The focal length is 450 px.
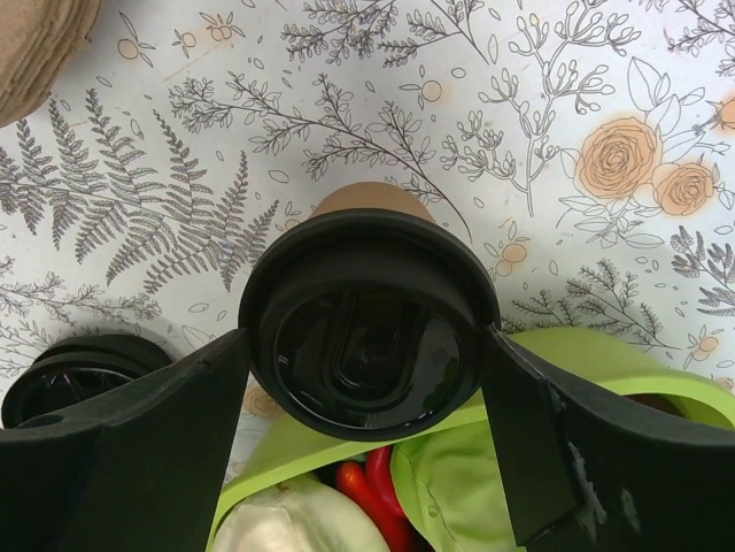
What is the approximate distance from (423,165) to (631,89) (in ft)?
0.324

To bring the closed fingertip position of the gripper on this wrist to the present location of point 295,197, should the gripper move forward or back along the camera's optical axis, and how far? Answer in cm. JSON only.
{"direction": "forward", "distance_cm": 7.7}

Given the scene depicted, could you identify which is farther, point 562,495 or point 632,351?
point 632,351

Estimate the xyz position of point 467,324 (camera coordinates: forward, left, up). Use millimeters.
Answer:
(134, -30, -13)

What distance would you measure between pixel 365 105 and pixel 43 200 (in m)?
0.170

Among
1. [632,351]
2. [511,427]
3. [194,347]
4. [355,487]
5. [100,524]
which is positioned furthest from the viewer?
[194,347]

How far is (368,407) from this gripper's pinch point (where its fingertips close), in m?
0.024

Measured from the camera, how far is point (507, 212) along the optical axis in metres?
0.229

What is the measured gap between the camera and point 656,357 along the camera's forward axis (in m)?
0.272

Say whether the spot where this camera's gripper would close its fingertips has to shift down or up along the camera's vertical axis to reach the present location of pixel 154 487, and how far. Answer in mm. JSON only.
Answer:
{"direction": "down", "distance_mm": 19}

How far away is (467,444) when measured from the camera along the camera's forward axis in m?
0.188

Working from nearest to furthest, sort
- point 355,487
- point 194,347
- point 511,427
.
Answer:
point 511,427 < point 355,487 < point 194,347

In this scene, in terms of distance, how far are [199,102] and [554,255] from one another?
7.60 inches

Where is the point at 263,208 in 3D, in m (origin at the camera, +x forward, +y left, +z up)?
(0.229, 0.053, 0.037)

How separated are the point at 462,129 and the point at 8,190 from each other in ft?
0.744

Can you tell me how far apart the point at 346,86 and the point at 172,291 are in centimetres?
14.5

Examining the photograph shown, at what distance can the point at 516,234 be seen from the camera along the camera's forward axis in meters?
0.235

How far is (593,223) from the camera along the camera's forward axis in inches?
9.13

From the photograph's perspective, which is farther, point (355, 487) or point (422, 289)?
point (355, 487)

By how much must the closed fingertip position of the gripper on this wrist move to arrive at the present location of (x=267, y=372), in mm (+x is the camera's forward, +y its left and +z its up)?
(0, 32, -11)

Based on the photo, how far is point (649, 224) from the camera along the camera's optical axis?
232mm

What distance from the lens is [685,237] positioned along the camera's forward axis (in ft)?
0.772

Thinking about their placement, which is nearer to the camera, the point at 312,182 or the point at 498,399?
the point at 498,399

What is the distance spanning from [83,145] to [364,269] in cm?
17.2

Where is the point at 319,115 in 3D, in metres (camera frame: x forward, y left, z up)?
(0.208, 0.022, 0.076)

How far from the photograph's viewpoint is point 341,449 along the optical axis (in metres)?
0.196

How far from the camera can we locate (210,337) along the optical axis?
0.266 m
